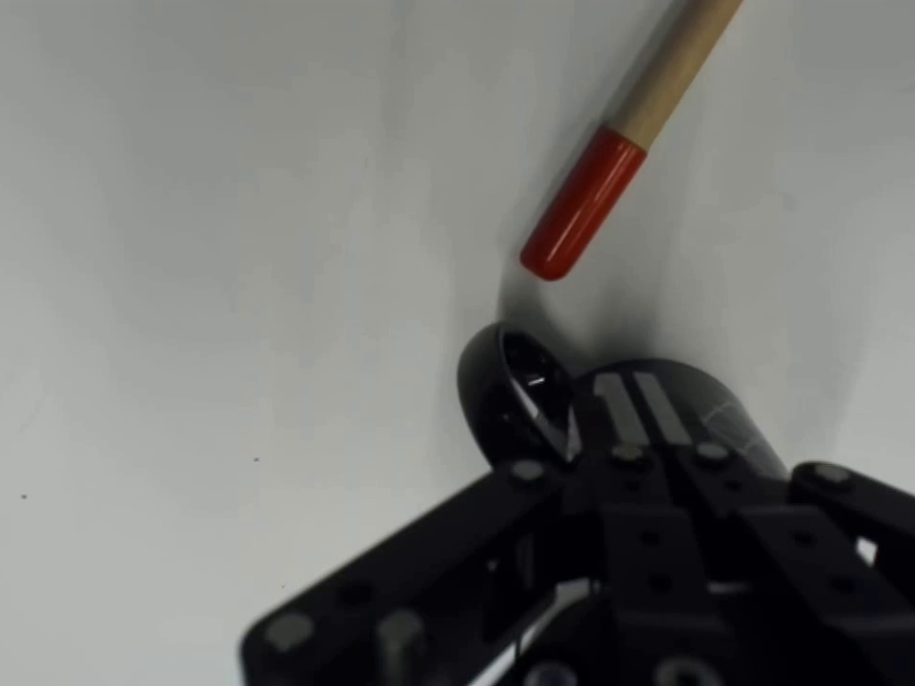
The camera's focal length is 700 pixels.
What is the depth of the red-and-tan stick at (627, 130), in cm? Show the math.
Physical span: about 1.3 cm
Opposite edges: (611, 120), (650, 145)
Span in the image = sqrt((650 - 611)^2 + (145 - 120)^2) = 46 px
Depth = focal length * physical span / span in the image = 700 * 1.3 / 46 = 19.8 cm
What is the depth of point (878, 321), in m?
0.229
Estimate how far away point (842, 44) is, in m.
0.204
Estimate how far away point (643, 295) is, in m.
0.232
